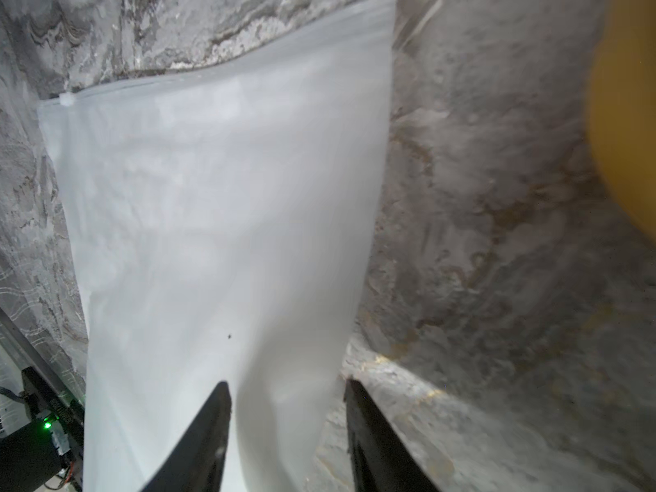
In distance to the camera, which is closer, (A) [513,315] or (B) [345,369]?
(A) [513,315]

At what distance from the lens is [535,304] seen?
9.0 centimetres

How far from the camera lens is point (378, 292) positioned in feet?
0.350

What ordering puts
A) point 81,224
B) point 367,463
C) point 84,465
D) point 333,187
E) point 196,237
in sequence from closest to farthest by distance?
point 367,463 → point 333,187 → point 196,237 → point 81,224 → point 84,465

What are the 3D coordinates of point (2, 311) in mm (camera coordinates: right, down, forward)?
(-434, 83, 311)

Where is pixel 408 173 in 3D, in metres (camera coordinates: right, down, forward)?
(0.025, -0.022, 0.095)

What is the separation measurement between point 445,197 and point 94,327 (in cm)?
26.4

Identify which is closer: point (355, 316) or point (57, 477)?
point (355, 316)

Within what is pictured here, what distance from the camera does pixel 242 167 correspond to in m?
0.113

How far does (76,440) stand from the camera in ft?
0.859

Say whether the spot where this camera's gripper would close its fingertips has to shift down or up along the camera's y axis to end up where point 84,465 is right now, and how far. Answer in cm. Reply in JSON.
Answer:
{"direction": "down", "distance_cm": 17.1}

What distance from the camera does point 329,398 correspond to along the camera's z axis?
12.5 cm

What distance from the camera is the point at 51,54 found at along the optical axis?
0.155m

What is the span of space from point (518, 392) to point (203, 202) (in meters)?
0.136

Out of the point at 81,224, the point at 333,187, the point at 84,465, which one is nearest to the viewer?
the point at 333,187

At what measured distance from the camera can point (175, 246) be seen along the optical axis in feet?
0.436

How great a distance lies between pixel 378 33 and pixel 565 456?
134 mm

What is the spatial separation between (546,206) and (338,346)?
0.081 metres

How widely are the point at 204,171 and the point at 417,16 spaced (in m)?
0.096

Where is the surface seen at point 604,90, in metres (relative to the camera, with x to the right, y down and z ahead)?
(0.065, -0.035, 0.075)

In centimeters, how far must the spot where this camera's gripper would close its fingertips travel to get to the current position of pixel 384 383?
3.9

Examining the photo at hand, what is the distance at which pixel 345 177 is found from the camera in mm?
101

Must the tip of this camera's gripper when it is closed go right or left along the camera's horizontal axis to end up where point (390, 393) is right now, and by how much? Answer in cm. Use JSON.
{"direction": "right", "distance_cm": 3.6}

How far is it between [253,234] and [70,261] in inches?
7.55

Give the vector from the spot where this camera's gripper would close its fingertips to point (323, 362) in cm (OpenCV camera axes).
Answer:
(1.0, -0.2, 2.7)

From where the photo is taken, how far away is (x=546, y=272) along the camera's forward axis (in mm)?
88

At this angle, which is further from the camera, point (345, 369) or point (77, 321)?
point (77, 321)
